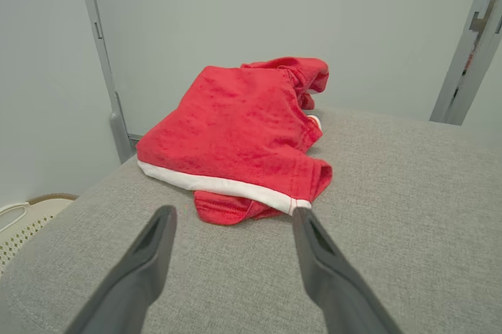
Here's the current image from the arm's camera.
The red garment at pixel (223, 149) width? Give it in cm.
21.0
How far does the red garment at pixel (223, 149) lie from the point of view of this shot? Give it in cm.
28.3
